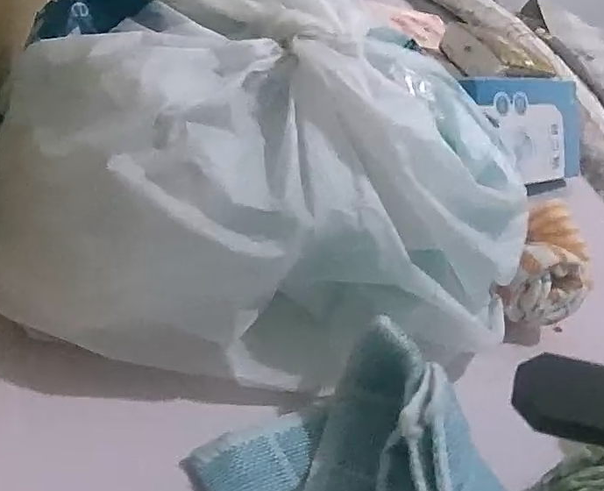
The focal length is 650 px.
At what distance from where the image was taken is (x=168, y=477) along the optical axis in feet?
0.578

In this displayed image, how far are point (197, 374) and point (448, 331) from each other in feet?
0.294

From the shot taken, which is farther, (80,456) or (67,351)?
(67,351)

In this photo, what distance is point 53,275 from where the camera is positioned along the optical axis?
0.178 metres

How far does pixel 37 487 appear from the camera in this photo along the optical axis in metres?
0.158

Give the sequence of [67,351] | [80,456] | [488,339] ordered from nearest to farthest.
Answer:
[80,456]
[67,351]
[488,339]

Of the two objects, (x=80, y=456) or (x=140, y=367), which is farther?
(x=140, y=367)

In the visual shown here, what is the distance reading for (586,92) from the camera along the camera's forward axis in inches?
21.42

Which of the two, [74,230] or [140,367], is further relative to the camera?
[140,367]

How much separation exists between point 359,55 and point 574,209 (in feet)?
0.893

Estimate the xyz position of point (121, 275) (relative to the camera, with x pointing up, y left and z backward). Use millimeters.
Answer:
(-7, 50, -179)

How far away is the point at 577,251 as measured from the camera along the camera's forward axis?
30.5 cm

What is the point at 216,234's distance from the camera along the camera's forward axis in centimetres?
18.3

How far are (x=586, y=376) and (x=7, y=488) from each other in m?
0.145

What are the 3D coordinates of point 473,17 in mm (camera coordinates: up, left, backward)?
(247, -174, -650)

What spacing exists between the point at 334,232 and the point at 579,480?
129mm

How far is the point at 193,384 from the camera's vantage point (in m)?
0.206

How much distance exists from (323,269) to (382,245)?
20 mm

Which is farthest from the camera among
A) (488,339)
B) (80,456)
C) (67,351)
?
(488,339)

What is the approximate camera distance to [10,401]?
0.582 ft

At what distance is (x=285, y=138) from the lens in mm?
203

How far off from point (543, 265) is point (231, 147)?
159 millimetres

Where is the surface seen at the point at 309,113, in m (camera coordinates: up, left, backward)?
(0.043, -0.002, -0.208)
